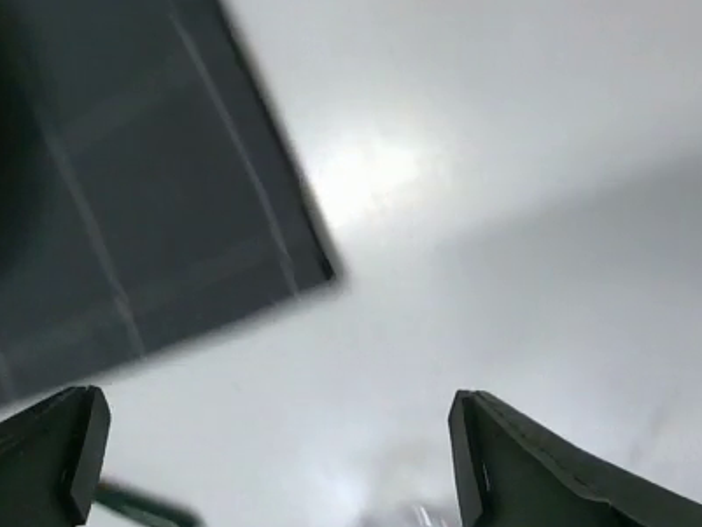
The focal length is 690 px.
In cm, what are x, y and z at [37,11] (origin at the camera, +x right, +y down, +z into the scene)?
(-15.2, -12.2, 33.0)

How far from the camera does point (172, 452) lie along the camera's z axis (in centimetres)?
35.7

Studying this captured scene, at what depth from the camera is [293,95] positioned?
30.1cm

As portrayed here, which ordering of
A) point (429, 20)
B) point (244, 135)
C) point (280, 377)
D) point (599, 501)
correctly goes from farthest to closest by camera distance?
point (280, 377), point (244, 135), point (429, 20), point (599, 501)

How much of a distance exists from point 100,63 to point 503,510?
286 millimetres

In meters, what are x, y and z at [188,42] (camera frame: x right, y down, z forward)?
(-0.072, -0.097, 0.307)

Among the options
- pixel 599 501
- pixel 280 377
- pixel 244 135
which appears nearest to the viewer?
pixel 599 501

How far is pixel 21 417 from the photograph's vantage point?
0.119 m

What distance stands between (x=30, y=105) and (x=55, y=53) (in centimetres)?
3.0

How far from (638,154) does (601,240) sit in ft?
0.111

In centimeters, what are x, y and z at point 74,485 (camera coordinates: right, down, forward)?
(-5.5, 4.4, 13.1)

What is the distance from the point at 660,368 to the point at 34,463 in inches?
9.40

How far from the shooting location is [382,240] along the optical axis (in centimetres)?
30.0

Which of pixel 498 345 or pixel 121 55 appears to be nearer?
pixel 498 345

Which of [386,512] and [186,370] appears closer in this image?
[386,512]

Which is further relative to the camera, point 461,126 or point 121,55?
point 121,55

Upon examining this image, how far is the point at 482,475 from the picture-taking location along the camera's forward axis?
0.134 m

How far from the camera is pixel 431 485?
1.030ft

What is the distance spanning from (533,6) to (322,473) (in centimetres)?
22.3

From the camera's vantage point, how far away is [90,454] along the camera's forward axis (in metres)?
0.142

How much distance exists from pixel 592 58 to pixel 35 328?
30.2 cm

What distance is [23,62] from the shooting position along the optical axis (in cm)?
33.8

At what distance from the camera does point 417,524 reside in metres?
0.319
